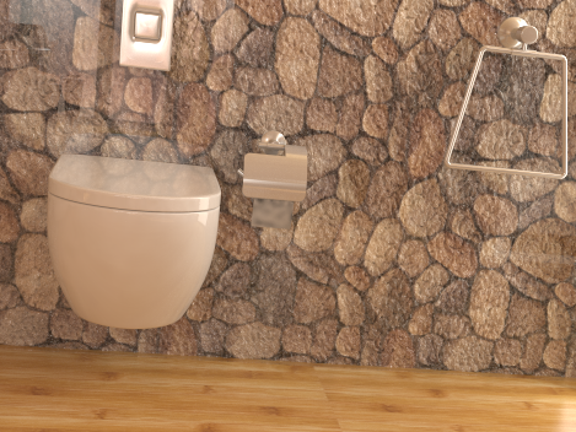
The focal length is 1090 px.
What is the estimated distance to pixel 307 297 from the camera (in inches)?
113

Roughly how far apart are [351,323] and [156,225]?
81 cm

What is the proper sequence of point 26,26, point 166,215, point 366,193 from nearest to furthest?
point 166,215 < point 26,26 < point 366,193

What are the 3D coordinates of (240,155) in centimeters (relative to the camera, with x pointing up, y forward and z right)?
(15, 278, -12)

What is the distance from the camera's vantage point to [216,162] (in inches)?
109

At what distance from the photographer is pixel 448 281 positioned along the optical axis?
2.91m

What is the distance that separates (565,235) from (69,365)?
135cm

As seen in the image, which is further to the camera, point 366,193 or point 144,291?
point 366,193

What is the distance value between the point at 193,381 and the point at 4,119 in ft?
2.54

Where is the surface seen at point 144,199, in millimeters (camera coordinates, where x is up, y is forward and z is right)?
(32, 2262, -291)

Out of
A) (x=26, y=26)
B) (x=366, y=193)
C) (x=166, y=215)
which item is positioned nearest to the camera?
(x=166, y=215)

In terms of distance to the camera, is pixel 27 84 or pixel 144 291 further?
pixel 27 84

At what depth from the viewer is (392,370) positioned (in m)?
2.94

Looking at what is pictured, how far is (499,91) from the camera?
2829 millimetres

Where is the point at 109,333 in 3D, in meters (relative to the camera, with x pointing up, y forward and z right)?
(-0.30, 2.83, -0.46)

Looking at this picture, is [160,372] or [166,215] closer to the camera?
[166,215]

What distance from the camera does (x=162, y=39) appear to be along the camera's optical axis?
2695mm

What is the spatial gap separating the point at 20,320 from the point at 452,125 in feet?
3.97

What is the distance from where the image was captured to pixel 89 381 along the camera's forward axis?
263 cm

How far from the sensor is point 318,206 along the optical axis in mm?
2831

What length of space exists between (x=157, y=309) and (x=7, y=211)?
0.54 metres

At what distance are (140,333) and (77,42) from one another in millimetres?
739

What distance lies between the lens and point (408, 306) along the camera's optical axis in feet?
9.55
